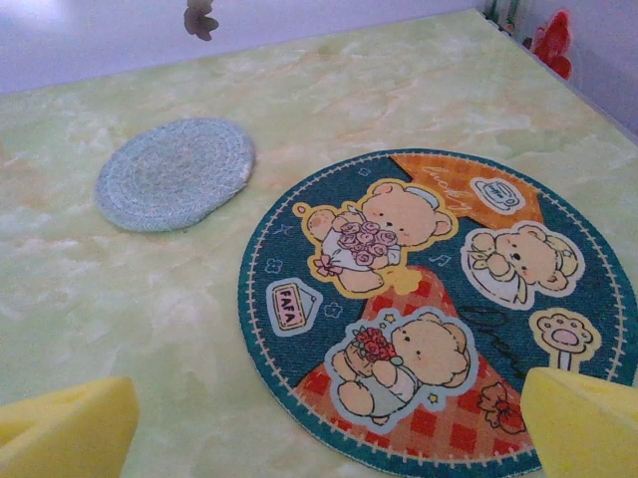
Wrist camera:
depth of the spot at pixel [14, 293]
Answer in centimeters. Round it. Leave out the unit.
21
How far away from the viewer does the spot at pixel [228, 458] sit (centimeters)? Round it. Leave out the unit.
15
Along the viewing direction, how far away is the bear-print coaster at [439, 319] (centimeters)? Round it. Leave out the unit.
17
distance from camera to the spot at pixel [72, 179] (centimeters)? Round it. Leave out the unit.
27
